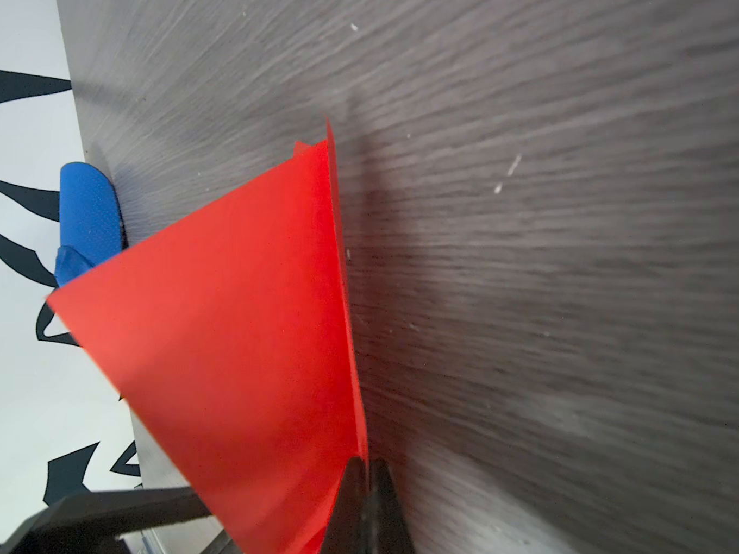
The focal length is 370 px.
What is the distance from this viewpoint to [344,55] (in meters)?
0.11

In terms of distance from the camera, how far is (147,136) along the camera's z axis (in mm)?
263

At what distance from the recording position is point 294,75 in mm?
127

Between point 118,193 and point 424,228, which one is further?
point 118,193

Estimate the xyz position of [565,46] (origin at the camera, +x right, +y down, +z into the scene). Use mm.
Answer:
(36, -40, 66)

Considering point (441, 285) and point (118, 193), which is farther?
point (118, 193)

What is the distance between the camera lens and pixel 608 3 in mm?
61

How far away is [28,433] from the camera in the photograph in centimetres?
52.4

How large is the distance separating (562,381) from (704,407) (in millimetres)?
22

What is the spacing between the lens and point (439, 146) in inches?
3.52

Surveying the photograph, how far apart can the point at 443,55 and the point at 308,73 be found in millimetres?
55

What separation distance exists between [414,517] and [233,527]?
5.4 centimetres

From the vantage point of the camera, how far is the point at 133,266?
3.66 inches

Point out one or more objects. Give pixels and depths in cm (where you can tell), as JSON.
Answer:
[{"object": "table", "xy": [610, 222], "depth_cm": 6.6}, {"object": "red paper plane", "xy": [238, 334]}]

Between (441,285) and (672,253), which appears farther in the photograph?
(441,285)

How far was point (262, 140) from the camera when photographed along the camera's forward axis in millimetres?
149

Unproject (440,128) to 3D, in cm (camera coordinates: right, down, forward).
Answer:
(1.7, -3.4, 8.8)

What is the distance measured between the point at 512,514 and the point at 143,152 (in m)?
0.31
